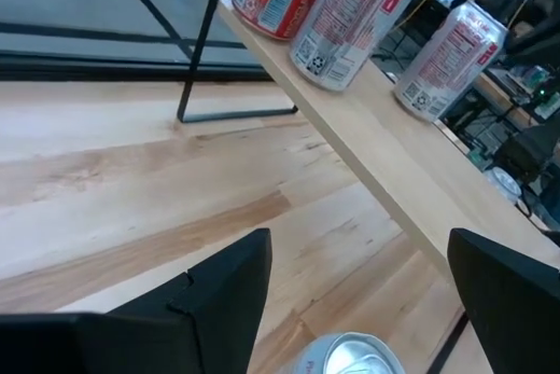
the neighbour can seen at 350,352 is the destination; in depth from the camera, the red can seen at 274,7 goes closer
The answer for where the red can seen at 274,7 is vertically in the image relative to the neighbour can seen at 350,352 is up.
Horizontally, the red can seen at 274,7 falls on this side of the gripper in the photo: left
